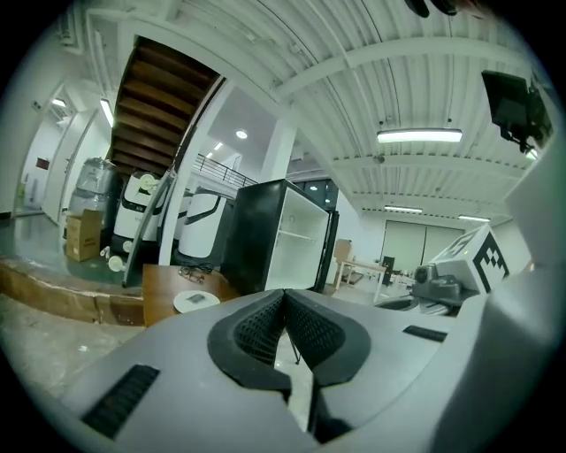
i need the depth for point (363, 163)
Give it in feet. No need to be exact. 11 ft.
